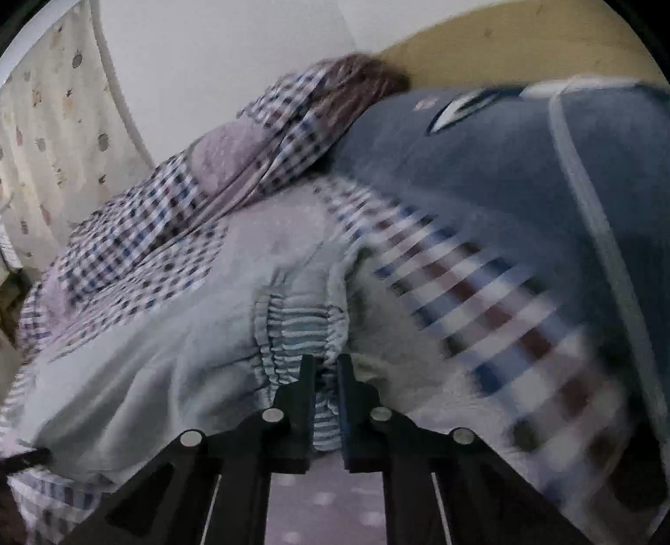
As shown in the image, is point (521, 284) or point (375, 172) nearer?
point (521, 284)

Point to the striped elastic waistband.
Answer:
(300, 326)

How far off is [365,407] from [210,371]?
0.402 feet

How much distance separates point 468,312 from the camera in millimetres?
211

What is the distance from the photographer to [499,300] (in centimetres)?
20.5

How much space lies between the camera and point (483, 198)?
241 mm

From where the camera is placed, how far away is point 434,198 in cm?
33.6

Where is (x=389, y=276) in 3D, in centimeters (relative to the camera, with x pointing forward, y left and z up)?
(29.8, -6.1, -0.4)

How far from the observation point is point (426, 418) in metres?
0.147

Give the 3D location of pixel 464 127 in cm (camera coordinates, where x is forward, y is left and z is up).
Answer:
(26.4, -15.6, 17.7)

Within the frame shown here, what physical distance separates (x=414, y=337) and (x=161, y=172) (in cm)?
88.3

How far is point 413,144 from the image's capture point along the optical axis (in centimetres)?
38.3

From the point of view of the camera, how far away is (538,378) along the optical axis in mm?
132

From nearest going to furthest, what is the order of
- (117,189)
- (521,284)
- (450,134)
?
(521,284) → (450,134) → (117,189)

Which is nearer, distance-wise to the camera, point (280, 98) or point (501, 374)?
point (501, 374)

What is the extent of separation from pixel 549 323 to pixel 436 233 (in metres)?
0.198

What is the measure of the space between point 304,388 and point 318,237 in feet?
1.189

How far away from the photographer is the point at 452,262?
27.5 centimetres
